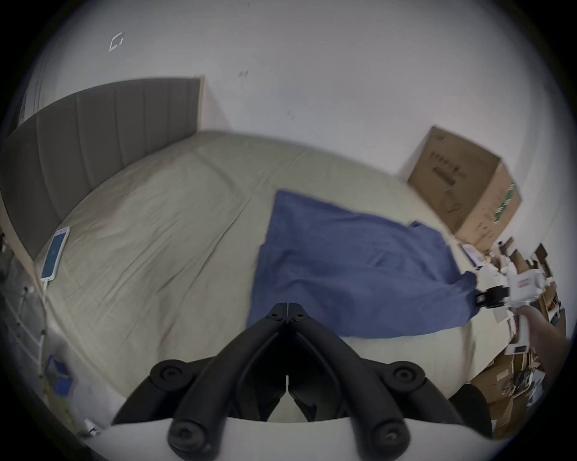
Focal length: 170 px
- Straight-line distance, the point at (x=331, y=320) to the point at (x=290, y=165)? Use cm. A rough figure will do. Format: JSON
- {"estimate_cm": 56}
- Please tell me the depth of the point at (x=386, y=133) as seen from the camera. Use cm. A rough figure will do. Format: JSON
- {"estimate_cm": 85}
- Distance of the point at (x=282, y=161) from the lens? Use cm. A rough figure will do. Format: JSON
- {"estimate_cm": 65}
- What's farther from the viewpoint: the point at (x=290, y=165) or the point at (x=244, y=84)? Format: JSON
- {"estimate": "point at (x=244, y=84)"}
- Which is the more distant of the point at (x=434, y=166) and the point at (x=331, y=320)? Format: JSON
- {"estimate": "point at (x=434, y=166)"}
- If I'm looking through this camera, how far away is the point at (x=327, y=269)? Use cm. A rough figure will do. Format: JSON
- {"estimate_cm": 29}
